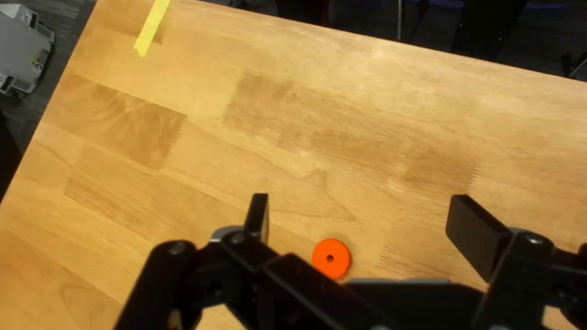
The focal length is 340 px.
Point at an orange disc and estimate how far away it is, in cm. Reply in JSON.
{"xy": [331, 255], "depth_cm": 31.9}
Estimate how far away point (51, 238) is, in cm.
43.1
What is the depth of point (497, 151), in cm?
30.5
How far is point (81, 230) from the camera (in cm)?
42.0
